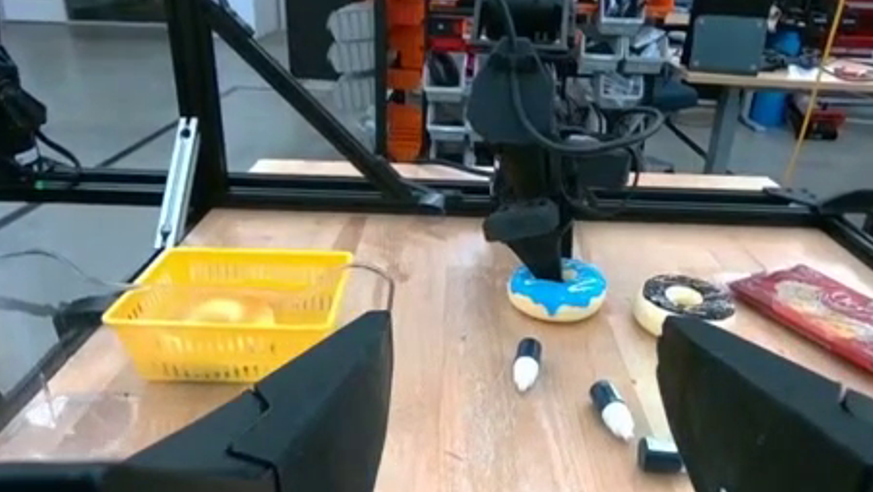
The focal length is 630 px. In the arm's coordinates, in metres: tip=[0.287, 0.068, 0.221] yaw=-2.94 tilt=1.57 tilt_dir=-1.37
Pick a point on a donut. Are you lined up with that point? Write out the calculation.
Donut: at (556, 287)
Spot straight below the gripper: below the picture
Gap right in the picture: about 0.067 m
Gap up in the picture: about 0.380 m
Picture right, in the arm's axes = (cos(yaw), sin(yaw)) = (cos(-2.94), sin(-2.94)) = (-0.980, -0.200)
Picture up, in the arm's axes = (-sin(yaw), cos(yaw)) = (0.200, -0.980)
Move = gap right * picture right + gap up * picture up = 0.067 * (-0.980, -0.200) + 0.380 * (0.200, -0.980) = (0.010, -0.386) m
Goal = tip + move = (0.287, 0.068) + (0.010, -0.386) = (0.297, -0.318) m
Length of the move = sqrt(0.010^2 + (-0.386)^2) = 0.386 m
Lined up (within 0.02 m)? 0.386 >= 0.02, so no
